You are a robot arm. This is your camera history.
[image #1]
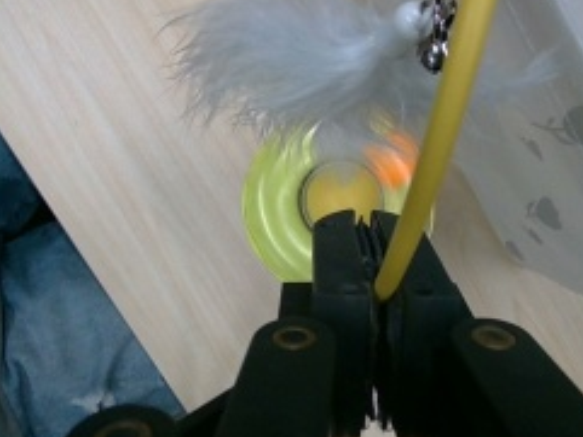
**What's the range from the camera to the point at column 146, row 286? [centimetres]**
~39.8cm.

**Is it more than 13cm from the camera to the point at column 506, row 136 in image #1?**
Yes.

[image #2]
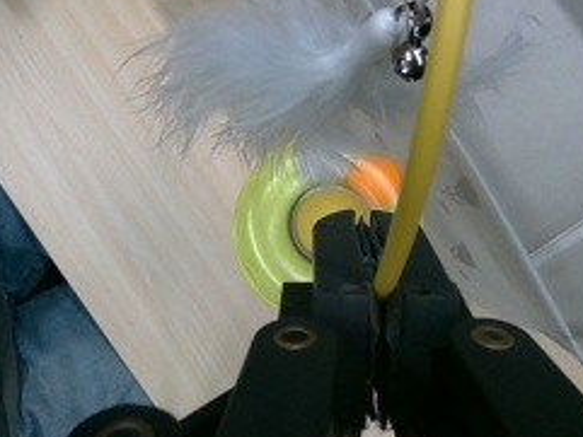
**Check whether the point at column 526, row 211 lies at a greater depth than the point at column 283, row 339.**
Yes.

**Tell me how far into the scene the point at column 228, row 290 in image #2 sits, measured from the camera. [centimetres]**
~45.8cm.

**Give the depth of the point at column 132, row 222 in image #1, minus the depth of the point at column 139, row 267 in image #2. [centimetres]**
-6.6cm.

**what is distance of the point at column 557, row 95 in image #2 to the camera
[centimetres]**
~44.8cm.

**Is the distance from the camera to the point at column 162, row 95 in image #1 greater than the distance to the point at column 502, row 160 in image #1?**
Yes.

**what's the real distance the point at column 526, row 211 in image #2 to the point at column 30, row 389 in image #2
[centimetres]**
~47.3cm.

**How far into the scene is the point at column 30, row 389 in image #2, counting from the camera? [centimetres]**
~48.7cm.

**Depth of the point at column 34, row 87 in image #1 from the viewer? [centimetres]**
~38.6cm.

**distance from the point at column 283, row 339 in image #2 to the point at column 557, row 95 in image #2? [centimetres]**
~45.8cm.

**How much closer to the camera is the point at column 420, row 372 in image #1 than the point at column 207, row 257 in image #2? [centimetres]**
37.8cm.

